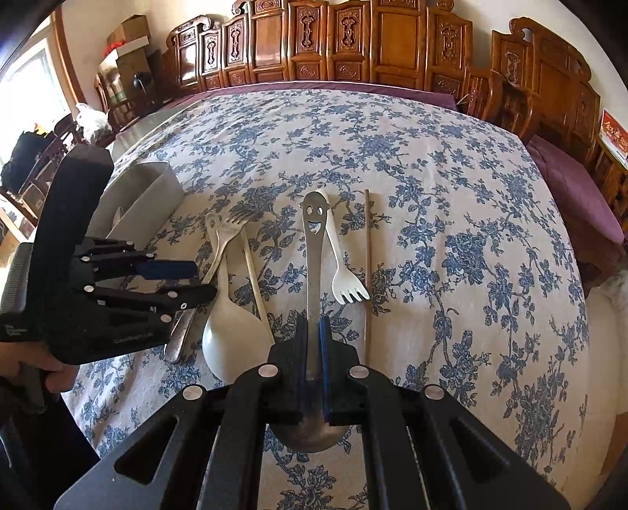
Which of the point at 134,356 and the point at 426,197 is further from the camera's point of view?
the point at 426,197

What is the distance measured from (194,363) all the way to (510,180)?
0.467 meters

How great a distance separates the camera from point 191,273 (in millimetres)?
209

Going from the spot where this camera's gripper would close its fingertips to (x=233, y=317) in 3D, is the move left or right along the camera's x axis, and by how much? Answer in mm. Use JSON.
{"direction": "left", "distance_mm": 58}

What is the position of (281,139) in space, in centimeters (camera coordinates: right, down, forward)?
(-5.1, -20.6, 35.6)

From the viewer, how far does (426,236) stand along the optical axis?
21.7 centimetres

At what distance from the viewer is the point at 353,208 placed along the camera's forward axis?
24.7cm

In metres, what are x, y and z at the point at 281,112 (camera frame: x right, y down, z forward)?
(-0.066, -0.322, 0.435)

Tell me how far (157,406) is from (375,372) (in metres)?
0.185

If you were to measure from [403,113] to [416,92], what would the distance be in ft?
2.144

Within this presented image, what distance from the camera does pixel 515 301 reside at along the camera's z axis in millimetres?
167

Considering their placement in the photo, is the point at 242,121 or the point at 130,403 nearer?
the point at 130,403

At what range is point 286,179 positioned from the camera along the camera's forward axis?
0.287m

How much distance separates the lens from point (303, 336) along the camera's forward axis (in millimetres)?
105

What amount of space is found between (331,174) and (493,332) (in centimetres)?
24.9

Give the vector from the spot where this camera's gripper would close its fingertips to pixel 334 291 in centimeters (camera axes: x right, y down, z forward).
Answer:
(1.6, -1.5, 6.5)

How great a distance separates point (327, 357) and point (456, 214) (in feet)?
0.751

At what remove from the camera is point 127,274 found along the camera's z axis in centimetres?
16.6

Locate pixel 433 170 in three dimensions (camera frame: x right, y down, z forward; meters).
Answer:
(0.162, -0.126, 0.278)

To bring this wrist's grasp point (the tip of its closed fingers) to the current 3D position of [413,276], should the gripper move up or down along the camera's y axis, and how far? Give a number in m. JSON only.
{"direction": "up", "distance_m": 0.026}

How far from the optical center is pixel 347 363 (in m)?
0.088

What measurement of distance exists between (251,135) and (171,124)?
1.267ft

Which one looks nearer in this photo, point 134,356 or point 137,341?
point 137,341

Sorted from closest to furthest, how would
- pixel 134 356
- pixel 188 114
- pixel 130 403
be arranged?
pixel 130 403, pixel 134 356, pixel 188 114

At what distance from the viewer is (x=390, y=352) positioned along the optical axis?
0.162 metres

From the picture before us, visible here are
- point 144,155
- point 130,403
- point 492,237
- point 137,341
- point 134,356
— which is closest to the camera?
point 137,341

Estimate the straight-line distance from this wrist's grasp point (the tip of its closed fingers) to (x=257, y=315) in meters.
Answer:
0.075
